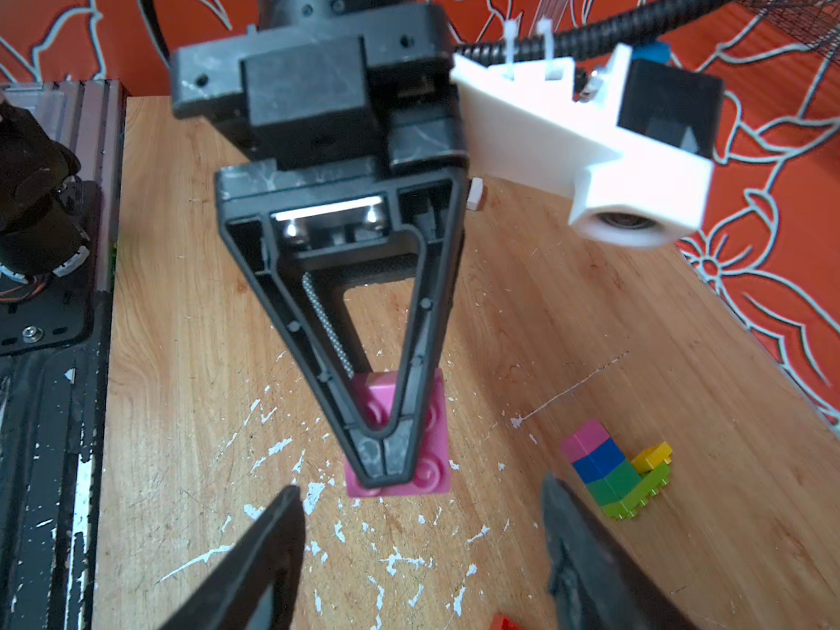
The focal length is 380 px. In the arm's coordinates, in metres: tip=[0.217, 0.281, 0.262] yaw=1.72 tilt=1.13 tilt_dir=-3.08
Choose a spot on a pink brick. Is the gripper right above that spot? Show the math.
Pink brick: pixel (373, 386)
Where the gripper would land: (365, 566)
Error right in the picture: about -0.016 m, ignoring height (the point only appears right of the landing spot because of the viewpoint)
Error up in the picture: about 0.036 m
Picture right, in the arm's axes = (cos(yaw), sin(yaw)) = (cos(1.72), sin(1.72)) = (-0.149, 0.989)
Picture up, in the arm's axes = (-sin(yaw), cos(yaw)) = (-0.989, -0.149)
Move = error right * picture right + error up * picture up = -0.016 * (-0.149, 0.989) + 0.036 * (-0.989, -0.149) = (-0.033, -0.021) m
Goal = tip + move = (0.217, 0.281) + (-0.033, -0.021) = (0.184, 0.260) m
Distance to move = sqrt((-0.033)^2 + (-0.021)^2) = 0.039 m
Lined up (within 0.02 m)? 0.039 >= 0.02, so no
